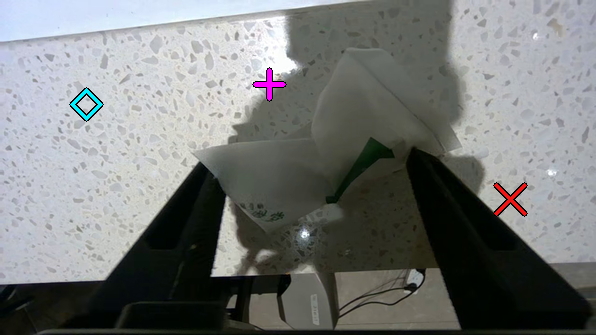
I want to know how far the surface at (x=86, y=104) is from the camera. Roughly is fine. Around 137 millimetres.
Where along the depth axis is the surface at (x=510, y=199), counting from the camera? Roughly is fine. Around 140 millimetres.
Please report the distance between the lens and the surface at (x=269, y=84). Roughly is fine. Around 128 millimetres.
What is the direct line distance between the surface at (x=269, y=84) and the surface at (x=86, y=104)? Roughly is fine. Around 86 millimetres.
